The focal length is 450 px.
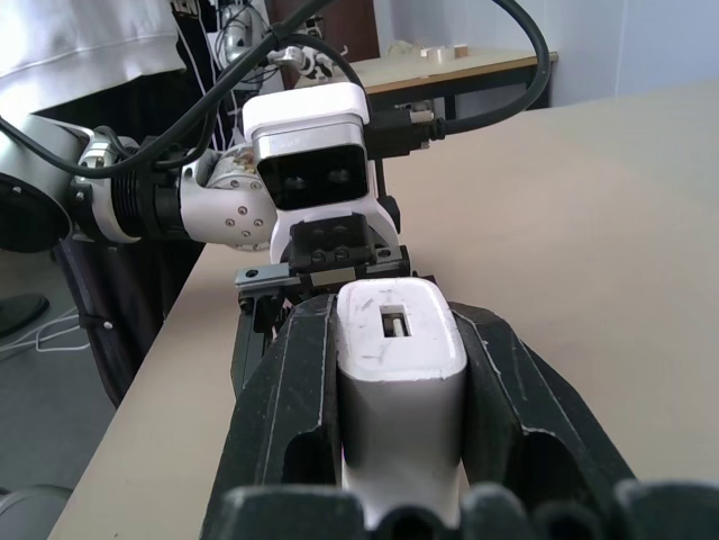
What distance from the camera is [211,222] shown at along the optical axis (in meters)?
0.276

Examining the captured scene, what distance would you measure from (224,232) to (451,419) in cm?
23.4

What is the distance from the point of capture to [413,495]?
0.085 m

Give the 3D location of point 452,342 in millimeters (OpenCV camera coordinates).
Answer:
(17, 13, 76)

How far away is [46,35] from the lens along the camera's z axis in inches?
26.25

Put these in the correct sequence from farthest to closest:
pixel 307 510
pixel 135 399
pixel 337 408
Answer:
pixel 135 399 → pixel 337 408 → pixel 307 510

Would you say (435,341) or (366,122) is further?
(366,122)

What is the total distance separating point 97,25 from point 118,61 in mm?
57

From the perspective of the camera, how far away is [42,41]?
0.663 meters

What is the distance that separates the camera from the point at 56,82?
68.7 centimetres

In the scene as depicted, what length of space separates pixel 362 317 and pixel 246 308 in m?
0.115

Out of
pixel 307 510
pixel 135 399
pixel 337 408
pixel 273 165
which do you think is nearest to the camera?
pixel 307 510

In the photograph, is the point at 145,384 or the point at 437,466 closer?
the point at 437,466

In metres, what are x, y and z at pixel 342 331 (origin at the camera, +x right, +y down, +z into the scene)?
(-0.002, 0.011, 0.081)

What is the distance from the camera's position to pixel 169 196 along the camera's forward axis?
272mm

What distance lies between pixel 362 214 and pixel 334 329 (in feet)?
0.416

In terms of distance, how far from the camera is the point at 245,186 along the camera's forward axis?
0.877 ft

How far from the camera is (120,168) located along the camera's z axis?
222 mm

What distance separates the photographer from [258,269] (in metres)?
0.194

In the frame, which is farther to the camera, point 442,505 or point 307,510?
point 442,505

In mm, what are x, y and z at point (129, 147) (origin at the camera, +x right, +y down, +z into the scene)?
(-146, -79, 289)

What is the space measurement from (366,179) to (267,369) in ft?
0.419

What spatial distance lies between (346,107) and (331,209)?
4.7cm
